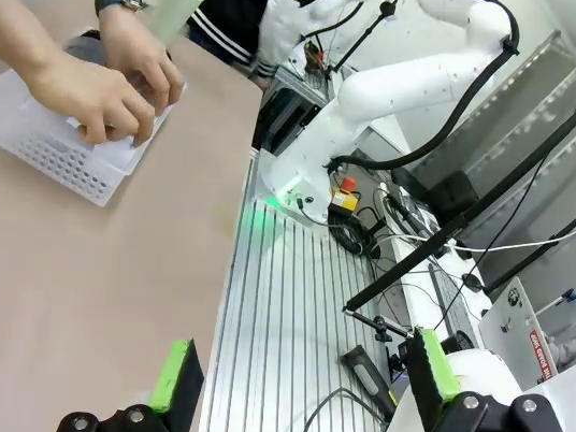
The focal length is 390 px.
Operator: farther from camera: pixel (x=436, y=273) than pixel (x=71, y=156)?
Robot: yep
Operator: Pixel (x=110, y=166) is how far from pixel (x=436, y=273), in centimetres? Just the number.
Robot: 103.6
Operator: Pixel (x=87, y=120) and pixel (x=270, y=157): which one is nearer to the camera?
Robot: pixel (x=87, y=120)
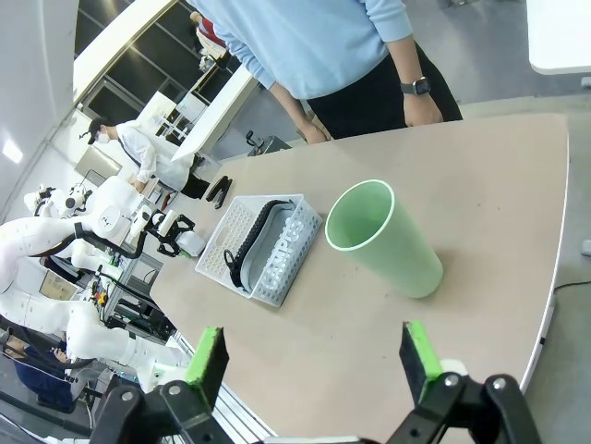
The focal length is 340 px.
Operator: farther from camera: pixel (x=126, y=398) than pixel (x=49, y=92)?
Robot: nope
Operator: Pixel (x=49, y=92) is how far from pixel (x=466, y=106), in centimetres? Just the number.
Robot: 428.6
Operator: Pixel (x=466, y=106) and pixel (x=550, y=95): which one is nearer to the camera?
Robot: pixel (x=550, y=95)
